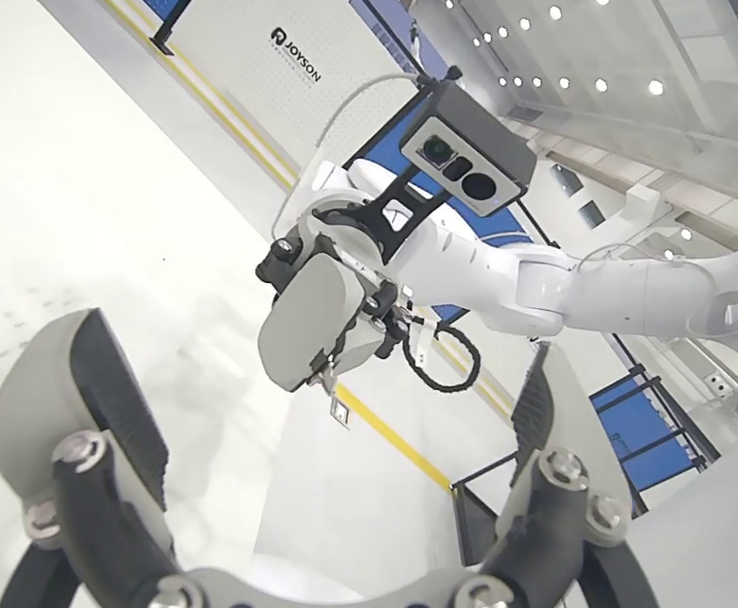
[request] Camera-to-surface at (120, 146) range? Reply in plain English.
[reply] The depth is 51 cm.
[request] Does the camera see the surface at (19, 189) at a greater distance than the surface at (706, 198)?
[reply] No
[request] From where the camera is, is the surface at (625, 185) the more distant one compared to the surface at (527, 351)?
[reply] Yes
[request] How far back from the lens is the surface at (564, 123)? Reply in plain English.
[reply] Maybe 673 cm.
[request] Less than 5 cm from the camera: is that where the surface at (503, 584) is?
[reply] No
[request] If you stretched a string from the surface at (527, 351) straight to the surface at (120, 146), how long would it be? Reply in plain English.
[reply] I get 388 cm.
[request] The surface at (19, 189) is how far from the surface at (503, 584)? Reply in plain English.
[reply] They're about 45 cm apart.
